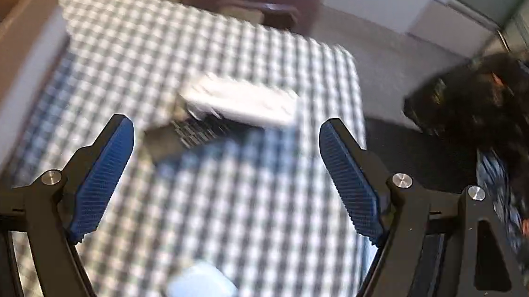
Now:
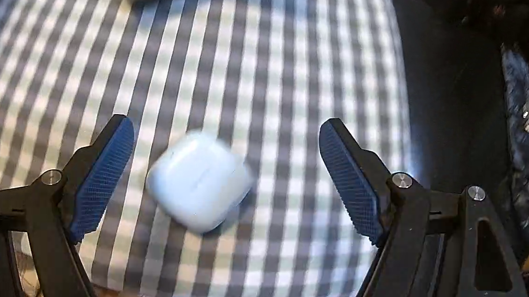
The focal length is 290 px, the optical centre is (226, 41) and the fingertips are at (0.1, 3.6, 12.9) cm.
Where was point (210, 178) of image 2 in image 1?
[207, 290]
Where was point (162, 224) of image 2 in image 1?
out of view
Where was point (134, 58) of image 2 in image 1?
[152, 202]
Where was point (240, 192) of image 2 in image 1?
out of view
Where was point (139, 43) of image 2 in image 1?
[156, 191]
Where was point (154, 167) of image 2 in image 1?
[169, 280]
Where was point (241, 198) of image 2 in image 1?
out of view
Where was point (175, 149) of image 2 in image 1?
[186, 270]
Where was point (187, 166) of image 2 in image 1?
[192, 281]
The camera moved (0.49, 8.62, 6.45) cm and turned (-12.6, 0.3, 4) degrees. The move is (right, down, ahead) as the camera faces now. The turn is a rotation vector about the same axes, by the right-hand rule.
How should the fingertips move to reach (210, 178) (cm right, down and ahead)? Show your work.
Same point in image 1: (207, 290)
Lens distortion: too large to triangulate
Depth by eye ~ 13.8 cm
Right of the camera ~ -0.9 cm
Down from the camera ~ 7.1 cm
From the fingertips = (right, down, depth) - fingertips = (-0.9, 7.1, 13.8) - (0.1, 3.6, 12.9) = (-1.0, 3.5, 0.9) cm
Is that point where the fingertips would close? no
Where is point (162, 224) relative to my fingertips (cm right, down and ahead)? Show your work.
Same point in image 1: out of view, so can't triangulate
Depth by eye ~ 13.9 cm
Right of the camera ~ -3.7 cm
Down from the camera ~ 10.5 cm
From the fingertips = (right, down, depth) - fingertips = (-3.7, 10.5, 13.9) - (0.1, 3.6, 12.9) = (-3.8, 6.9, 1.0) cm
Is that point where the fingertips would close? no
